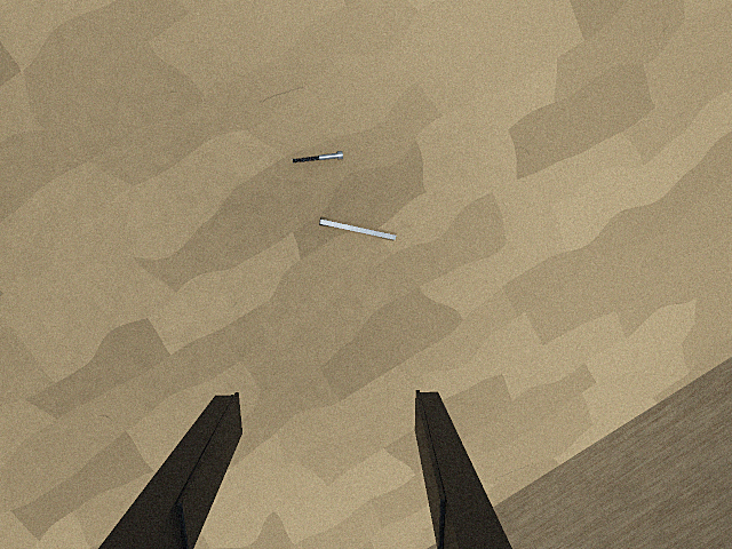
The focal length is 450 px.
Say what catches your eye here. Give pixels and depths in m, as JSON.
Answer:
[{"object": "bolt", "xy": [320, 157], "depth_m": 0.242}]

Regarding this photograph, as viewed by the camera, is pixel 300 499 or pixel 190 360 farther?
pixel 300 499

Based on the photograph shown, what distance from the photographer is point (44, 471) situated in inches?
10.54

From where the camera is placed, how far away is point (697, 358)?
32.0cm

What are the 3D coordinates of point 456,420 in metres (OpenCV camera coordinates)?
(0.062, 0.099, 0.303)

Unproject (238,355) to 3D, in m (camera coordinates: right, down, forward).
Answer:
(-0.077, 0.048, 0.268)

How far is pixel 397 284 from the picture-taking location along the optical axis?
271 millimetres

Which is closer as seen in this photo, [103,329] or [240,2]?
[240,2]

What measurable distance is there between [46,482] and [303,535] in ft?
0.540

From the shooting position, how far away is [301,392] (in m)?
0.280

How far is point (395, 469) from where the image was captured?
1.001ft

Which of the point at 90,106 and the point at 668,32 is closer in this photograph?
the point at 90,106

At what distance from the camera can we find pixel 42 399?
0.257 m

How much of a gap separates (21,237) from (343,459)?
228 millimetres

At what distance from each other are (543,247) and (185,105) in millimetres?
222

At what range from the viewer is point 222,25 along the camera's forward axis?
223mm

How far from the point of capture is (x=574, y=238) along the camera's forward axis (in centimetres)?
28.2

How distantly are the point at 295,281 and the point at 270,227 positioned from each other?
3.5 centimetres
